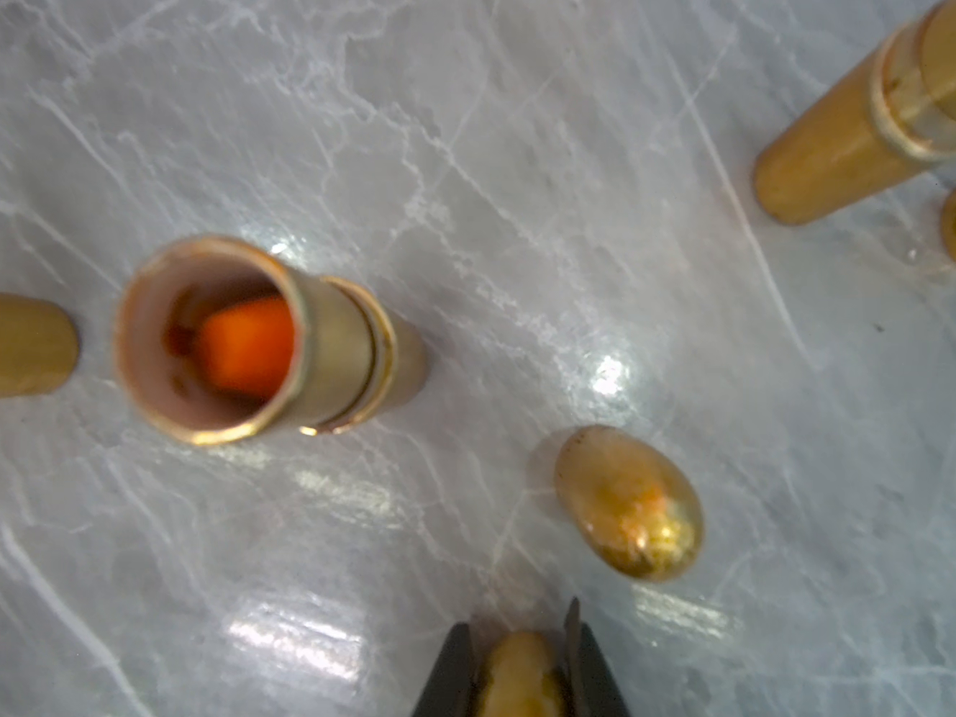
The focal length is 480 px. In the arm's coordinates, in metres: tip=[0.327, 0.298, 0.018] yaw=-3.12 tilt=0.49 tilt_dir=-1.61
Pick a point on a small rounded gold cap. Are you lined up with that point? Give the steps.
Small rounded gold cap: at (517, 709)
Where the gripper would land: (524, 649)
Error right in the picture: about -0.001 m
Error up in the picture: about 0.000 m
Picture right, in the arm's axes = (cos(yaw), sin(yaw)) = (cos(-3.12), sin(-3.12)) = (-1.000, -0.022)
Picture up, in the arm's axes = (-sin(yaw), cos(yaw)) = (0.022, -1.000)
Move = error right * picture right + error up * picture up = -0.001 * (-1.000, -0.022) + 0.000 * (0.022, -1.000) = (0.001, 0.000) m
Goal = tip + move = (0.327, 0.298) + (0.001, 0.000) = (0.328, 0.298) m
Length of the move = sqrt(0.001^2 + 0.000^2) = 0.001 m
Lined up (within 0.02 m)? 0.001 < 0.02, so yes
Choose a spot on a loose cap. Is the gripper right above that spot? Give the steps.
Loose cap: at (627, 504)
Where the gripper would land: (524, 649)
Error right in the picture: about 0.013 m
Error up in the picture: about 0.033 m
Picture right, in the arm's axes = (cos(yaw), sin(yaw)) = (cos(-3.12), sin(-3.12)) = (-1.000, -0.022)
Picture up, in the arm's axes = (-sin(yaw), cos(yaw)) = (0.022, -1.000)
Move = error right * picture right + error up * picture up = 0.013 * (-1.000, -0.022) + 0.033 * (0.022, -1.000) = (-0.012, -0.033) m
Goal = tip + move = (0.327, 0.298) + (-0.012, -0.033) = (0.315, 0.265) m
Length of the move = sqrt((-0.012)^2 + (-0.033)^2) = 0.035 m
Lined up (within 0.02 m)? 0.035 >= 0.02, so no
